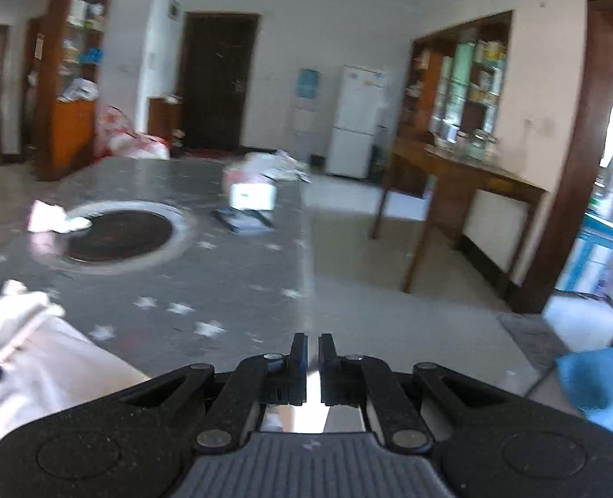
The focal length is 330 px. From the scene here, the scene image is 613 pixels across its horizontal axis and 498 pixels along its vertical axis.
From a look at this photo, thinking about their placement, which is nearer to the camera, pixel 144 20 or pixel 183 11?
pixel 144 20

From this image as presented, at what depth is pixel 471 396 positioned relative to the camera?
69 mm

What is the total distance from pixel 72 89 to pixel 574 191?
455.1 cm

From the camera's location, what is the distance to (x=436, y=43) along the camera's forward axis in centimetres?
324.1

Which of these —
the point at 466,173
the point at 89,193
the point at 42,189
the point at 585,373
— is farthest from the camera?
the point at 42,189

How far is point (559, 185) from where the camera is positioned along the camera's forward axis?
147.8 cm

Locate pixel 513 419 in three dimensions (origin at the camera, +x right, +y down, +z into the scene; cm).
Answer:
(4.3, 3.5, 5.3)

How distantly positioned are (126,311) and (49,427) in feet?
1.151

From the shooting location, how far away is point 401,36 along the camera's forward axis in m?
3.734

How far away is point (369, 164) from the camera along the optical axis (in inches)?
164.66

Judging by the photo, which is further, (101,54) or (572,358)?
(101,54)

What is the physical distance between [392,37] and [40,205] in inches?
181.49

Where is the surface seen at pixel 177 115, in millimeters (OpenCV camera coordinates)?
(-1699, -1772, 3905)

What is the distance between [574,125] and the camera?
132.5 centimetres

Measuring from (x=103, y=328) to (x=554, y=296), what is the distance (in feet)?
9.145

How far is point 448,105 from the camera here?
3.557 m

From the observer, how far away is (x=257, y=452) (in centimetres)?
5.1

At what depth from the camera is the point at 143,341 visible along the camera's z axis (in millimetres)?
316

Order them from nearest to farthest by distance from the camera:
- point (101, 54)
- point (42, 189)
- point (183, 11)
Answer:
1. point (42, 189)
2. point (101, 54)
3. point (183, 11)

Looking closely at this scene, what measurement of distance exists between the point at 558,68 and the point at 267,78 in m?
3.542

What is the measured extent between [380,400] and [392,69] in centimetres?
473.4

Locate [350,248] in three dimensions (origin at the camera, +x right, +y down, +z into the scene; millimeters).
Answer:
(299, -4, 2249)

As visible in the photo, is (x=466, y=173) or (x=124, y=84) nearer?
(x=466, y=173)
